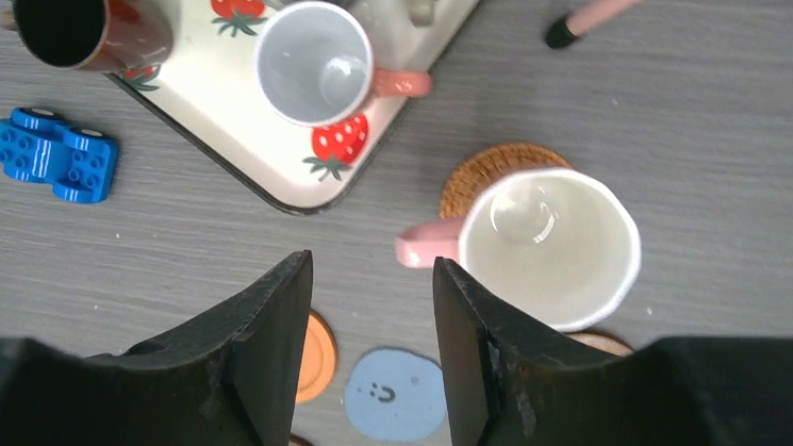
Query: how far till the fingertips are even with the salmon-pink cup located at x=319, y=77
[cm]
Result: 20.7 cm in the pointing direction.
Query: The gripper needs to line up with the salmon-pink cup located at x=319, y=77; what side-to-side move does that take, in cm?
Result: About 3.9 cm left.
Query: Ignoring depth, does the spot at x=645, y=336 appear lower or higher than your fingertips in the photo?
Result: The spot at x=645, y=336 is lower in the photo.
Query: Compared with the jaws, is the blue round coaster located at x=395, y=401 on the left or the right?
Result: Right!
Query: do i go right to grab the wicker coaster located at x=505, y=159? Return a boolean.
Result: True
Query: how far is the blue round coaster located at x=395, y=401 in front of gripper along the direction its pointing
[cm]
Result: Close to 3.9 cm.
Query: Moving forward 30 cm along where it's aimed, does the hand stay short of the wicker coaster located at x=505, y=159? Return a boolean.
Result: False
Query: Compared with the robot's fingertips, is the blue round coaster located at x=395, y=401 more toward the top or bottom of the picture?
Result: The blue round coaster located at x=395, y=401 is closer to the bottom edge than the robot's fingertips.
